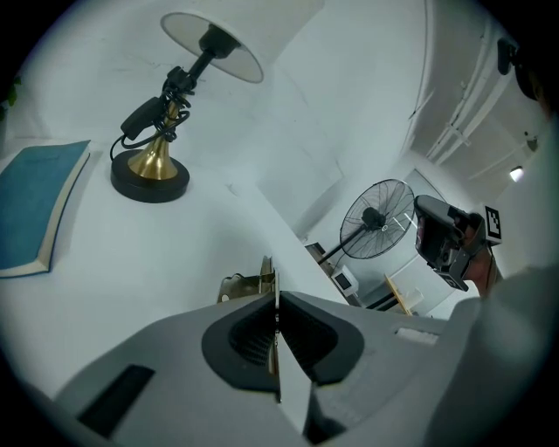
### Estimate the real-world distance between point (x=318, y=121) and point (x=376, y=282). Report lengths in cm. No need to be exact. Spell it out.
two hundred fifty-nine centimetres

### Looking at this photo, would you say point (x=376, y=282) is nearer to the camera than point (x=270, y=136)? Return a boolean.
false

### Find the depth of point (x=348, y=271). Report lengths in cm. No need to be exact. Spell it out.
two hundred four centimetres

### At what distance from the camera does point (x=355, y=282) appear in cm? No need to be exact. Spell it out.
two hundred one centimetres

